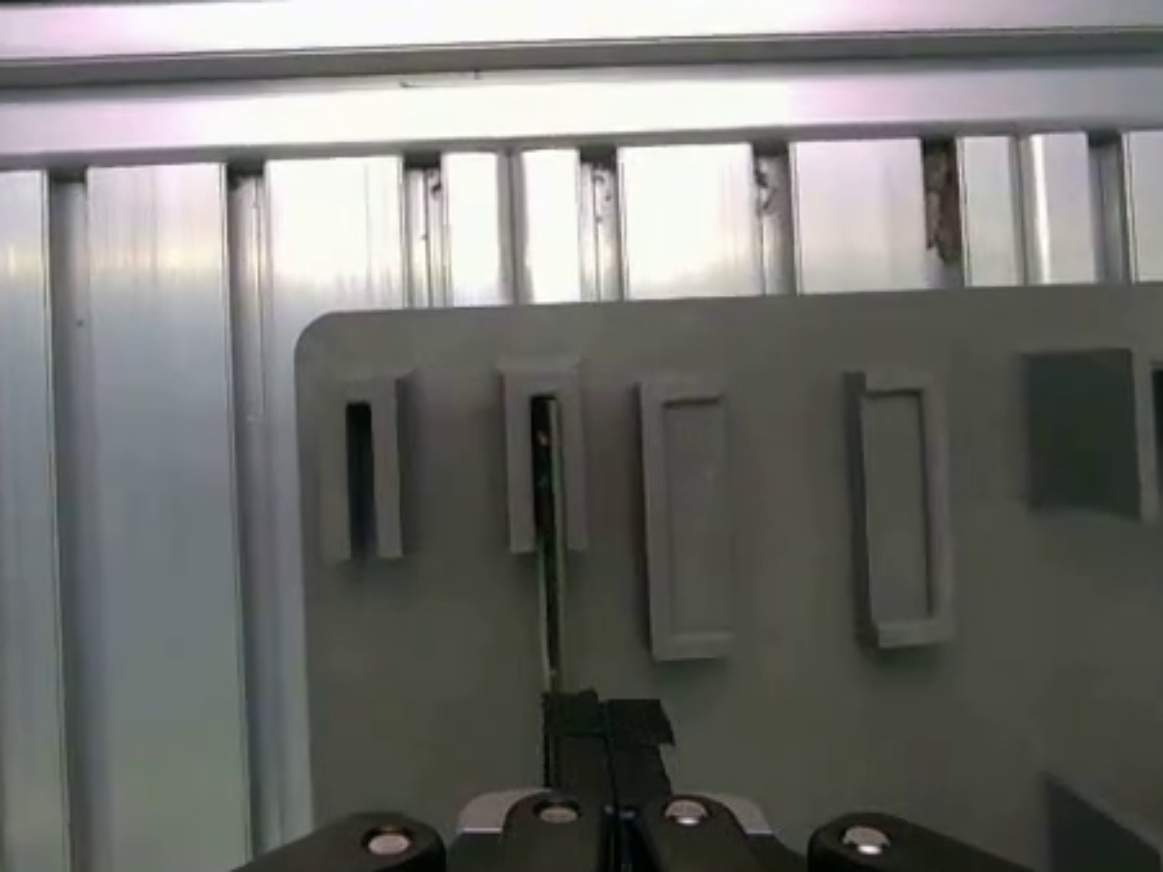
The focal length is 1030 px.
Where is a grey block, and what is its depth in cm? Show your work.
Pixel: (682, 406)
Opposite edges: (684, 377), (694, 658)
Span in the image = sqrt((694 - 684)**2 + (658 - 377)**2) = 281 px
True span ~ 5.8 cm
Depth = focal length * true span / span in the image = 1030 * 5.8 / 281 = 21.3 cm
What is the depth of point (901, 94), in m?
0.237
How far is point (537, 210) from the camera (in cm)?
23.3
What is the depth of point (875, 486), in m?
0.217
